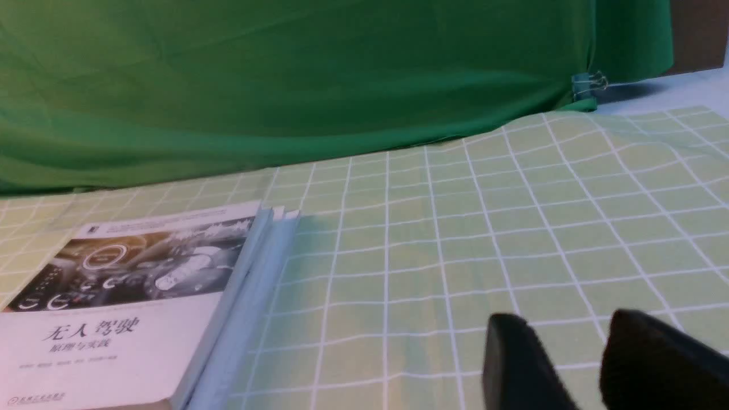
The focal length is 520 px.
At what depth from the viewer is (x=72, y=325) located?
0.296 m

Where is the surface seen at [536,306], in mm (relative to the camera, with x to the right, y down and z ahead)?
(87, 51, 263)

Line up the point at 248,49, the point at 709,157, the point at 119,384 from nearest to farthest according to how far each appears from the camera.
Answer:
the point at 119,384 < the point at 709,157 < the point at 248,49

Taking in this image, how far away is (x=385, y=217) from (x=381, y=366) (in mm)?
141

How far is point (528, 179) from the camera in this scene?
0.372 m

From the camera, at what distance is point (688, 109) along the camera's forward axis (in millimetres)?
412

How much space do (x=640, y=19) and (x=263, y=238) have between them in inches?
13.72

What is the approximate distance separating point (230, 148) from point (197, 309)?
0.230 meters

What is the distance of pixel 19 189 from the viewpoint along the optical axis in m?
0.551

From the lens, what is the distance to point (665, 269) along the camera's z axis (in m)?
0.267

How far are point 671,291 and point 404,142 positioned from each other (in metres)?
0.257

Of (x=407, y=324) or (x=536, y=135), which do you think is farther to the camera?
(x=536, y=135)

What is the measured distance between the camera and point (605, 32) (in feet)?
1.417

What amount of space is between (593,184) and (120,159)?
427mm

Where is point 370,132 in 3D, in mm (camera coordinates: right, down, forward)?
(5, -65, 468)

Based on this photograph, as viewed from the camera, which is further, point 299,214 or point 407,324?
point 299,214

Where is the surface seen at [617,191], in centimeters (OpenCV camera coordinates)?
(16.3, -0.9, 33.5)

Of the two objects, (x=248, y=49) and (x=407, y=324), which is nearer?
(x=407, y=324)

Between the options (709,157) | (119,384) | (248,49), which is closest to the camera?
(119,384)

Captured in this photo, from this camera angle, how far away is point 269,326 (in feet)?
0.963

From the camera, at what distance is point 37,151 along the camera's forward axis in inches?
20.73

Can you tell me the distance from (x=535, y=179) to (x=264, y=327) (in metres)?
0.213

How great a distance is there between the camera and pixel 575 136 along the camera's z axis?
16.08 inches
